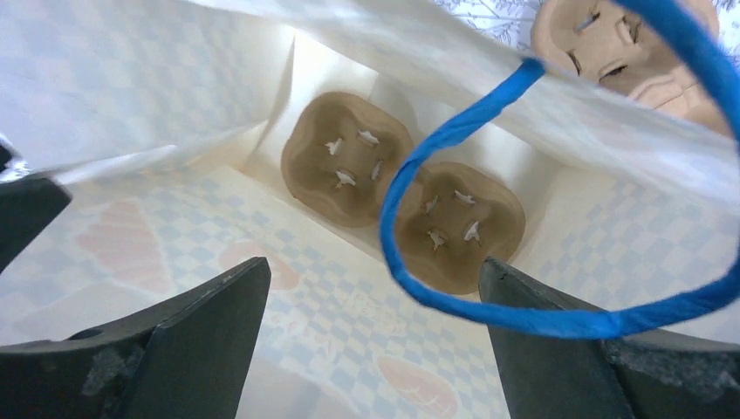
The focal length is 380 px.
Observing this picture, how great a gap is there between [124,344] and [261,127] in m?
0.33

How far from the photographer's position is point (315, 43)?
1.149ft

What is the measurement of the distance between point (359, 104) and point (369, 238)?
0.423 ft

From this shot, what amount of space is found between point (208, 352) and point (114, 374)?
0.117 ft

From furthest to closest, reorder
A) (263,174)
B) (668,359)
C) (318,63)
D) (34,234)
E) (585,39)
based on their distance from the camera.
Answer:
(263,174) > (318,63) > (585,39) > (34,234) > (668,359)

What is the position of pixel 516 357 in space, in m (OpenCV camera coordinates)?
(0.042, 0.042, 0.109)

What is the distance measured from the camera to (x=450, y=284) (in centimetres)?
32.9

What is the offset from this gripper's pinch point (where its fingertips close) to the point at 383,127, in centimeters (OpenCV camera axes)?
(0.9, -9.1, 17.1)

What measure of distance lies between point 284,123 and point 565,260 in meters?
0.28

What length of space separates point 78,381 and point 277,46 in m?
0.33

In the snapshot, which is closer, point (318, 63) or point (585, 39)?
point (585, 39)

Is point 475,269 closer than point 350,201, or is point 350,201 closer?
point 475,269

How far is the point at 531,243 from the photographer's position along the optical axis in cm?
32.5

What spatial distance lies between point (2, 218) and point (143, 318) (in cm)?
6.0

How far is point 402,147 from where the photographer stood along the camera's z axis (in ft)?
1.06

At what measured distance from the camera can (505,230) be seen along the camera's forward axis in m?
0.33

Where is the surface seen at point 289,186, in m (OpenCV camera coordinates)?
(-0.076, -0.025, 0.341)

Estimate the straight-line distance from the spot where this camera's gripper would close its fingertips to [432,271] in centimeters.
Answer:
19.7

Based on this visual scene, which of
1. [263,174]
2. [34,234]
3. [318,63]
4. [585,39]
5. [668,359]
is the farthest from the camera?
[263,174]

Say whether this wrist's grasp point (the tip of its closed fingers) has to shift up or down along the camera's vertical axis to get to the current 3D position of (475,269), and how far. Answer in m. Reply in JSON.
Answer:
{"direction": "down", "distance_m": 0.030}

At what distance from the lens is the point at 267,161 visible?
1.254 feet

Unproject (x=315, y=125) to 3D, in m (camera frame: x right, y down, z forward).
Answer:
(-0.051, -0.077, 0.329)

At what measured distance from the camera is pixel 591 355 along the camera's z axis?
71 millimetres

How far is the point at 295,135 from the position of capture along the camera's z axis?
13.02 inches

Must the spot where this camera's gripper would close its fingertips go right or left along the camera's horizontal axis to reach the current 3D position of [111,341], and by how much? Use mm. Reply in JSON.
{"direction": "left", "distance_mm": 44}

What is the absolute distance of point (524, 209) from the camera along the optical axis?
319 mm

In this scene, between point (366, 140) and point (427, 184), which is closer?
point (427, 184)
